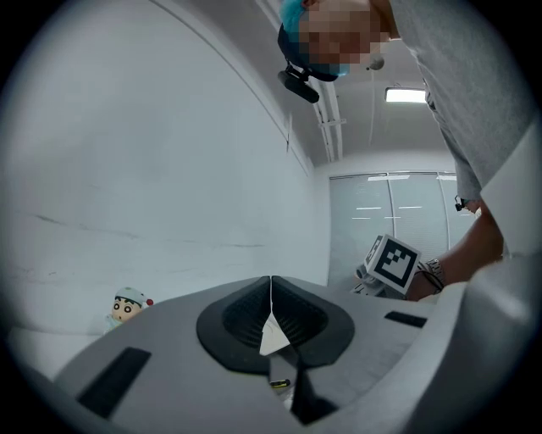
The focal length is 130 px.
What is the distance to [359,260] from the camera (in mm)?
1718

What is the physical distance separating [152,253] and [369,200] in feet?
8.312

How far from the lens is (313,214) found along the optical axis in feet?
6.769

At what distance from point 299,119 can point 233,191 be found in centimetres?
202.1

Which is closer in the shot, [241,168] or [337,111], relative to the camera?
[241,168]

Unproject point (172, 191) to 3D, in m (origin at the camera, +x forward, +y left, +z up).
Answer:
(0.375, 0.338, 0.088)

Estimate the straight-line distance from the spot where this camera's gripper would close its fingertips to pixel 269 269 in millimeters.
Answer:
849

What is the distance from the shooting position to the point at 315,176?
90.87 inches

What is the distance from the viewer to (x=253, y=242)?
75.3cm

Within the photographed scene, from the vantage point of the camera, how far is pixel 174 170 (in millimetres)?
374

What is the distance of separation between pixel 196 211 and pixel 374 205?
237.2 cm

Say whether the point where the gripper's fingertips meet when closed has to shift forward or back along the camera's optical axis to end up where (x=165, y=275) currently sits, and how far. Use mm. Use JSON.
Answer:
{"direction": "forward", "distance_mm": 229}

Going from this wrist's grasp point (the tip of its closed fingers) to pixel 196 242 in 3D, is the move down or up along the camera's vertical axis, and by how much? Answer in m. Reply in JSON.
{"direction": "down", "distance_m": 0.049}

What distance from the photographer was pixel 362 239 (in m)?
1.753

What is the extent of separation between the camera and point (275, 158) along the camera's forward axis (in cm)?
100.8

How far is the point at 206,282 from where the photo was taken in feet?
1.545

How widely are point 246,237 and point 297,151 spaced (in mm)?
1356

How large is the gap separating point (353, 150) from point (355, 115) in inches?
28.63

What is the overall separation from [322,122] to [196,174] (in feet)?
5.820

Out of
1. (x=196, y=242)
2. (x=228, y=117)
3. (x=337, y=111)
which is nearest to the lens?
(x=196, y=242)

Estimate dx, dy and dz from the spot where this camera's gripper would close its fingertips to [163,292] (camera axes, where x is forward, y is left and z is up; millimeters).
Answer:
(213, 370, -207)

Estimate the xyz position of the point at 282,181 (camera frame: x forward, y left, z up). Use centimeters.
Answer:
(109.7, -10.7, 30.6)

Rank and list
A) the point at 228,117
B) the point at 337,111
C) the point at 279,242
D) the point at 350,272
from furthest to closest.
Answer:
the point at 350,272
the point at 337,111
the point at 279,242
the point at 228,117

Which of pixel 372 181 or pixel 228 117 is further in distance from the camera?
pixel 372 181

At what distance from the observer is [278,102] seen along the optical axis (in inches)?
46.12

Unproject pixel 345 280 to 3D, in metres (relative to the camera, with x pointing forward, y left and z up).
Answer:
(1.755, -1.213, -1.019)

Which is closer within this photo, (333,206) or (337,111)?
(337,111)
